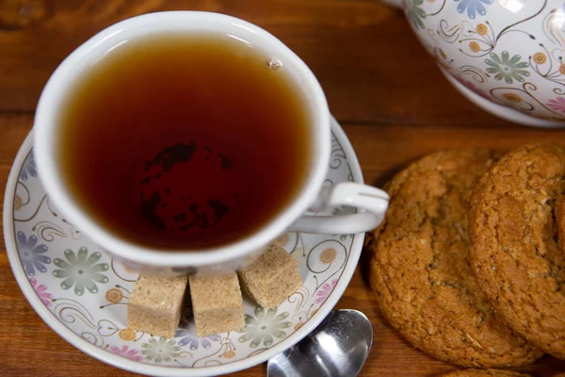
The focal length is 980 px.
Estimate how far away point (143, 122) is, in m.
0.350
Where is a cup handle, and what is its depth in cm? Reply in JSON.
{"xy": [348, 199], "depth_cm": 30.9}
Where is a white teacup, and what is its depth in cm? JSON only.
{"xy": [268, 229], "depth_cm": 30.6}
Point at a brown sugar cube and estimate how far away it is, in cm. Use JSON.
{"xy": [156, 304], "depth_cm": 32.9}
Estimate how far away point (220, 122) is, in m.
0.355
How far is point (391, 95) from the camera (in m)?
0.415
